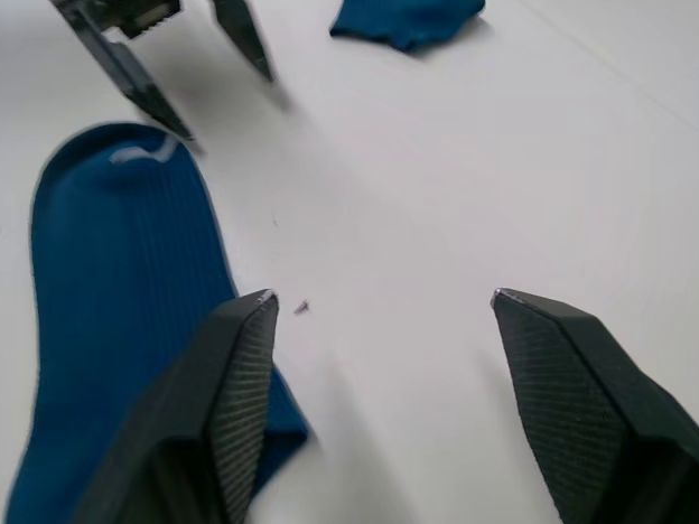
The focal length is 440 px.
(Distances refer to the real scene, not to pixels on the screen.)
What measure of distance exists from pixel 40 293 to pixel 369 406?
5.57 inches

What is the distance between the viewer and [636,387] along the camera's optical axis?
0.204 ft

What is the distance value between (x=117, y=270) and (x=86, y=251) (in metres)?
0.019

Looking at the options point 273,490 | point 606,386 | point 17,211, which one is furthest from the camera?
point 17,211

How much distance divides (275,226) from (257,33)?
0.357 ft

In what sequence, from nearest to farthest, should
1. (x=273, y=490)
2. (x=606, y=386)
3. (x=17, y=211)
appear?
(x=606, y=386)
(x=273, y=490)
(x=17, y=211)

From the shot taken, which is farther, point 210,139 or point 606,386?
point 210,139

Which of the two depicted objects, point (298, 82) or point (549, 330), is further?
point (298, 82)

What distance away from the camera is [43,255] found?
0.623ft

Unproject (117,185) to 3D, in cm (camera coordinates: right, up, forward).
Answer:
(-11.2, 3.7, 20.9)

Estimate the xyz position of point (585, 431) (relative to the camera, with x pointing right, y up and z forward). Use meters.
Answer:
(0.036, -0.026, 0.066)

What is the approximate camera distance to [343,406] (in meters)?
0.156

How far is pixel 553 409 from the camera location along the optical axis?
2.94 inches

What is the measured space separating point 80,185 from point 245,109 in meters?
0.095

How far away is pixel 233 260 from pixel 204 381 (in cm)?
13.3

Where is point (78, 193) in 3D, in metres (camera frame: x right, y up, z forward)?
(-0.129, 0.033, 0.207)

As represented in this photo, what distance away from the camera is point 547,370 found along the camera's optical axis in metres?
0.077

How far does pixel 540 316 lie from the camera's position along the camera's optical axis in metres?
0.080

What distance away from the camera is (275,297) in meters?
0.109

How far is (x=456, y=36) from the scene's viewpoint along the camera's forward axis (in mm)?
286

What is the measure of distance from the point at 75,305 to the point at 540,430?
17.6 cm

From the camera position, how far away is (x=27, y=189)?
21.6 cm
